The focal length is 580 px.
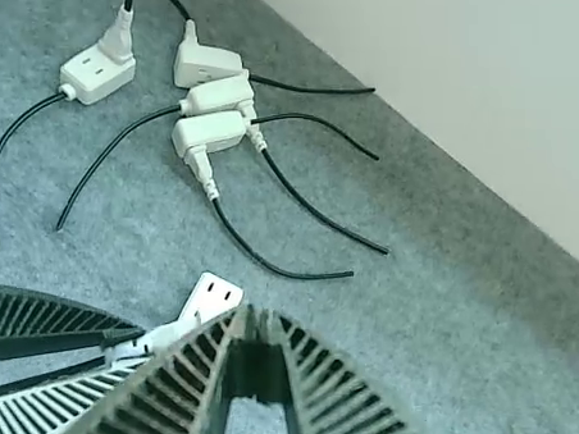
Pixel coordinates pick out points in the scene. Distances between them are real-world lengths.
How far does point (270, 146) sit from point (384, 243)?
0.12 m

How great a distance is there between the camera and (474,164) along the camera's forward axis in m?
0.52

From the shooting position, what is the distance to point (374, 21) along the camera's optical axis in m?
0.48

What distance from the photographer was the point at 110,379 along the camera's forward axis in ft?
0.65

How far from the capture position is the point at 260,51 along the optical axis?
49.9 centimetres

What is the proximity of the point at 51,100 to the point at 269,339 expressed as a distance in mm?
340

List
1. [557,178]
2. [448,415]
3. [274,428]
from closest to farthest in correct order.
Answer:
1. [274,428]
2. [448,415]
3. [557,178]

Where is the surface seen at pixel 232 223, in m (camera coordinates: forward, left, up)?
(0.413, 0.041, -0.005)

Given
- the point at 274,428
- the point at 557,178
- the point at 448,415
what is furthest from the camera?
the point at 557,178

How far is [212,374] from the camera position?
10.2 centimetres

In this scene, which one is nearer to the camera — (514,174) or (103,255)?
(103,255)

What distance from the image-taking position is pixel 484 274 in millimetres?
477

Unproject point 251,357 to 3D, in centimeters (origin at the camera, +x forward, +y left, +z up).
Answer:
(11.6, 0.8, -2.8)

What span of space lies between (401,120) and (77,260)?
1.002 feet

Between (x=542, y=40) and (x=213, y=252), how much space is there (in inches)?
11.18

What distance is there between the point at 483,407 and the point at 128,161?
12.20 inches

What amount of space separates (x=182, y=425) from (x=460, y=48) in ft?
1.42

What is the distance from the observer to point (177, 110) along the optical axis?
42.4 cm

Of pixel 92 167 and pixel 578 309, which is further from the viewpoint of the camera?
pixel 578 309

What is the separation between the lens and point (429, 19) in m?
0.46

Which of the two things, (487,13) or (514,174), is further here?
(514,174)

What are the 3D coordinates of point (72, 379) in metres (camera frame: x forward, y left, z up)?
(0.192, 0.071, -0.054)

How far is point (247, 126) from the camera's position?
427 millimetres
